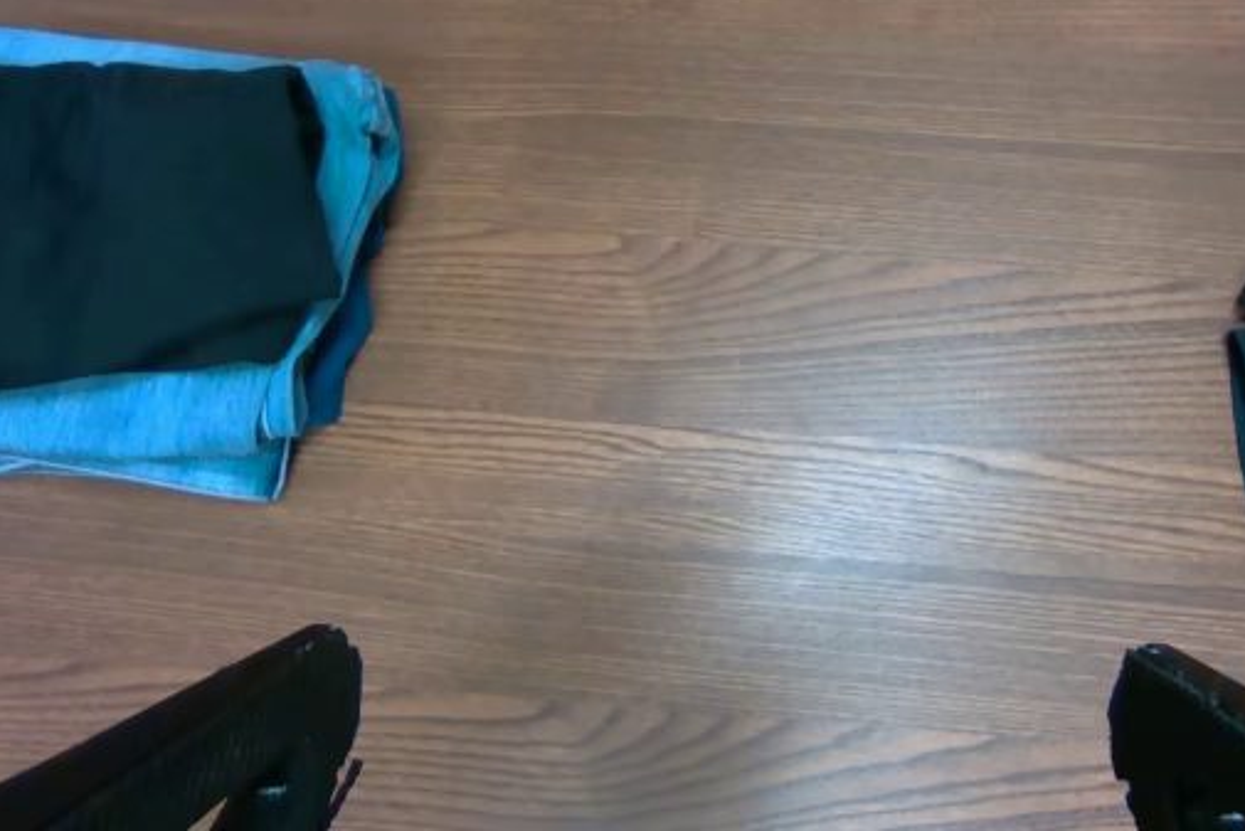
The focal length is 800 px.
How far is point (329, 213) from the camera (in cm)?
43.6
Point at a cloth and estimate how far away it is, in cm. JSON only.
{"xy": [112, 425], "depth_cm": 42.3}
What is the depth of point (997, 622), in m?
0.466
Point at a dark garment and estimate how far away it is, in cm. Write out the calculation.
Pixel: (144, 260)
Endpoints: (145, 67), (145, 371)
Apparent size = 371 - 67 = 304 px
Physical size ~ 15.6 cm
Depth = focal length * physical size / apparent size = 800 * 15.6 / 304 = 41.1 cm
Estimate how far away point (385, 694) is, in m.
0.454
